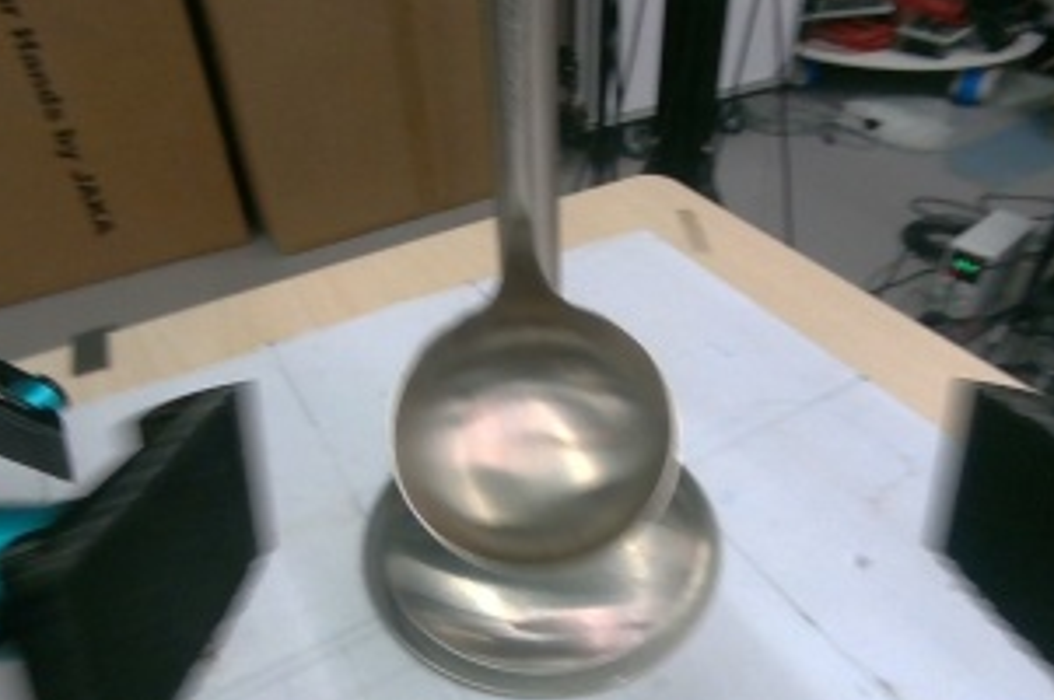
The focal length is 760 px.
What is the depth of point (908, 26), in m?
2.303
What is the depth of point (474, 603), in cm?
29.1
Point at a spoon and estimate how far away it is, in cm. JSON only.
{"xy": [548, 376], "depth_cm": 18.6}
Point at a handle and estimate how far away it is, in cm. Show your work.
Position in the image: (530, 152)
Endpoints: (500, 129), (556, 129)
Span in pixels = 556 - 500 = 56 px
Real span ≈ 1.7 cm
Distance = focal length * real span / span in pixels = 760 * 1.7 / 56 = 23.1 cm
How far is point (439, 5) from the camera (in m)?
1.656
